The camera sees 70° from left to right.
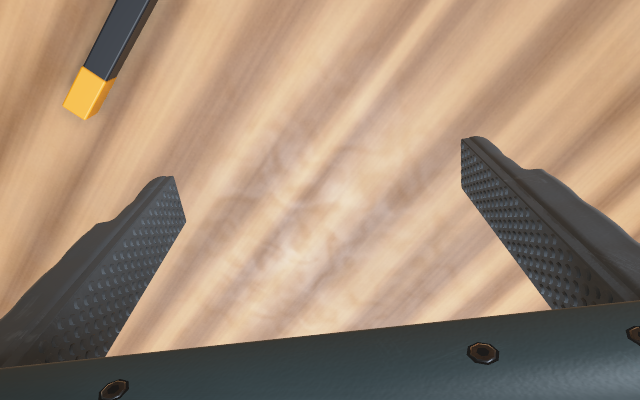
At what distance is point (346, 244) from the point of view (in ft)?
1.452

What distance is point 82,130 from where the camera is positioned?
0.395 metres

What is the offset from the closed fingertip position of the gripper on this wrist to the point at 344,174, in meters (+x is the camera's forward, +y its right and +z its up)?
(0.201, 0.023, 0.015)

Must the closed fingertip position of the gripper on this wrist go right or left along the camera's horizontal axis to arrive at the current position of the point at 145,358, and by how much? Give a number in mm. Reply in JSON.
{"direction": "left", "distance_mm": 30}

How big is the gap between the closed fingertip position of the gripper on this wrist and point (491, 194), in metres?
0.077

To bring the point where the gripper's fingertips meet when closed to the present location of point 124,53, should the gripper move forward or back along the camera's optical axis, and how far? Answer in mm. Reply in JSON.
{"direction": "forward", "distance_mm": 143}

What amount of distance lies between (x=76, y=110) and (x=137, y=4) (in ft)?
0.328

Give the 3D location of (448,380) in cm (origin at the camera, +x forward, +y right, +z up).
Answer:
(6.6, 1.9, -2.6)

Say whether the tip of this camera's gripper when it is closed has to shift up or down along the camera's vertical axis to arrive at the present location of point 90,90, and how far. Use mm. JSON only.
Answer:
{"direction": "up", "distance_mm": 77}

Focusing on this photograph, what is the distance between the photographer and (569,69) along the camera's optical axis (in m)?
0.365

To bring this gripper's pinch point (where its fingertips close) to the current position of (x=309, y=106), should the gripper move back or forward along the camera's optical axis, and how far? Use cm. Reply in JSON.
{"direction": "forward", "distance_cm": 17.4}

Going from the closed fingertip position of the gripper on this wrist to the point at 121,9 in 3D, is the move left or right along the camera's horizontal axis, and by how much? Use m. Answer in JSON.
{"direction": "left", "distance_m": 0.143}

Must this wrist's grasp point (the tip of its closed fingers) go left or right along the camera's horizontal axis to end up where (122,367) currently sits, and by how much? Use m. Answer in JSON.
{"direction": "left", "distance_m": 0.033}

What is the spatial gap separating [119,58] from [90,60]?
0.071 ft

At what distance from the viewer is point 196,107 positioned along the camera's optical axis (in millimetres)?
384

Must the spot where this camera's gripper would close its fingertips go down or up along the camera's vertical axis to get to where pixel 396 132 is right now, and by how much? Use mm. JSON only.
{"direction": "up", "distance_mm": 50}

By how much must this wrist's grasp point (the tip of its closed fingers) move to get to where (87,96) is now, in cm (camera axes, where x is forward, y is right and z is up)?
(15.0, -18.2, 7.3)

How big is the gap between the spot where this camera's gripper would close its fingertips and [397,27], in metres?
0.201

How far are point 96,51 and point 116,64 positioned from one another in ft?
0.052

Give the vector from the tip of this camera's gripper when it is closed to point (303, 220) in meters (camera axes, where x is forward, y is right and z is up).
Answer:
(0.223, -0.015, -0.028)
